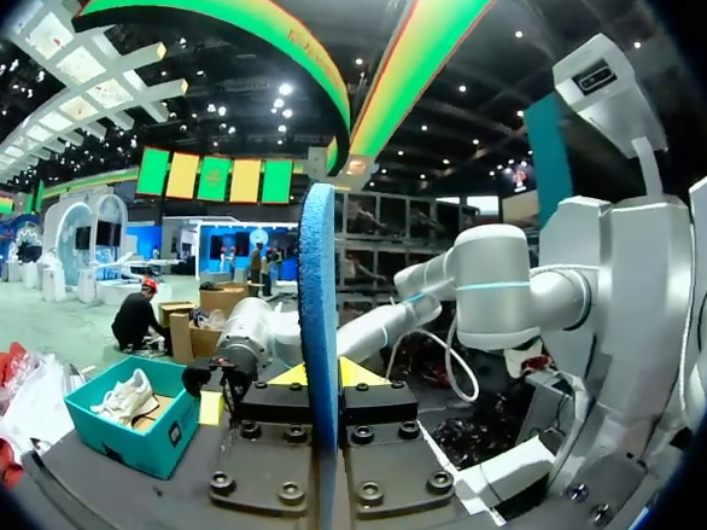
[request] Compare the spot at pixel (263, 53) with the insole at (317, 255): which one is closer to the camera? Tell me briefly.
[reply] the insole at (317, 255)
[request] Could you estimate how far the spot at pixel (432, 394) is from the camera in m? Tell me briefly.
[reply] Roughly 2.07 metres from the viewpoint.
[request] How much further away from here is the spot at pixel (274, 109) than the spot at pixel (239, 286) in m? Tell me briefly.
[reply] Estimated 1.69 metres.
[request] Tell me the distance from the viewpoint to the spot at pixel (385, 298). In m, please. Tell me briefly.
[reply] Roughly 2.38 metres from the viewpoint.
[request] Checking: how far is the spot at pixel (494, 99) from my camera right now in m? Tell me briefly.
[reply] Depth: 4.08 metres.
